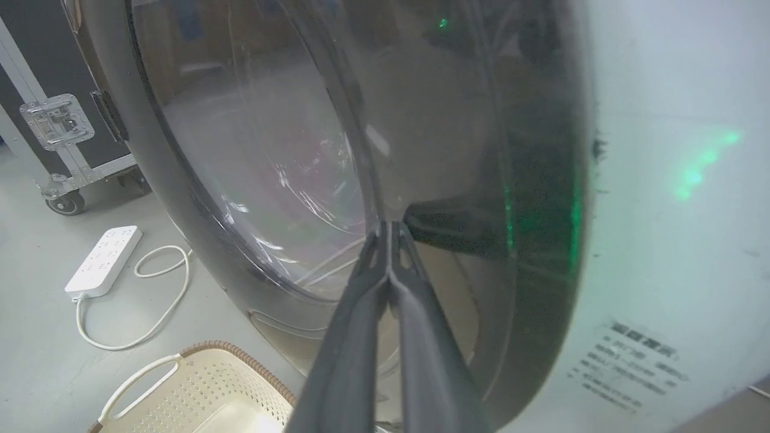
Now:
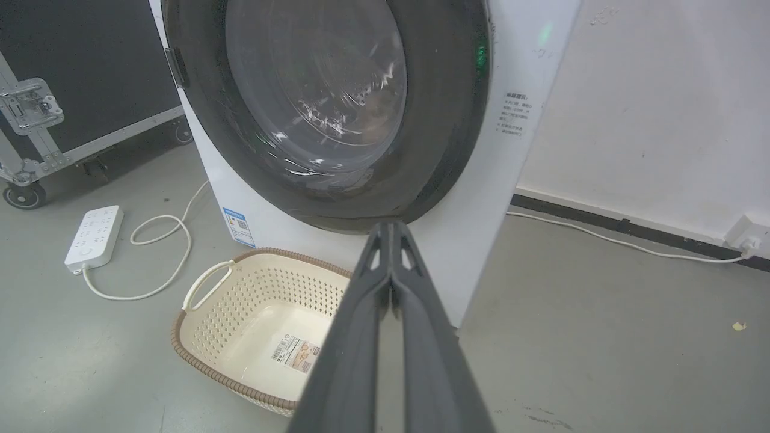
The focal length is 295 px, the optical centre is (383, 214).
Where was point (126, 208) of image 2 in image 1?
[147, 228]
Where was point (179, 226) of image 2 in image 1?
[183, 261]
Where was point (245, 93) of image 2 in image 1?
[192, 154]
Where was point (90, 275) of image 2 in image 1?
[84, 307]
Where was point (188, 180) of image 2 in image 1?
hidden
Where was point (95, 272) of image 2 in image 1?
[90, 304]
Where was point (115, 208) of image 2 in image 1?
[133, 229]
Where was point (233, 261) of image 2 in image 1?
[180, 355]
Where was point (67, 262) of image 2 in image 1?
[67, 289]
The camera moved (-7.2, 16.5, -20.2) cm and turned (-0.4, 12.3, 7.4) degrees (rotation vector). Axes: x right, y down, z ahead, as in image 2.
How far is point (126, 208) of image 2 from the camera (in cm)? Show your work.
In image 1: (147, 228)
Lens distortion: small
With the camera's turn undone = (147, 228) rotated by (0.4, -12.3, -7.4) degrees = (25, 271)
Parallax in x = 25 - 126 = -101 px
Pixels from centre = 25 - 383 = -358 px
Depth = (focal length · move right - pixels from centre · move ahead) / parallax = (295 · (-7.2) - (-358) · (-20.2)) / (-101) = (-2124 - 7231.6) / (-101) = -9355.6 / (-101) = 92.6 cm
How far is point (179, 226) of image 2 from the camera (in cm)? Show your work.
In image 1: (183, 261)
Lens distortion: small
With the camera's turn undone = (183, 261) rotated by (0.4, -12.3, -7.4) degrees = (83, 303)
Parallax in x = 83 - 179 = -96 px
Pixels from centre = 83 - 383 = -300 px
Depth = (focal length · move right - pixels from centre · move ahead) / parallax = (295 · (-7.2) - (-300) · (-20.2)) / (-96) = (-2124 - 6060) / (-96) = -8184 / (-96) = 85.2 cm
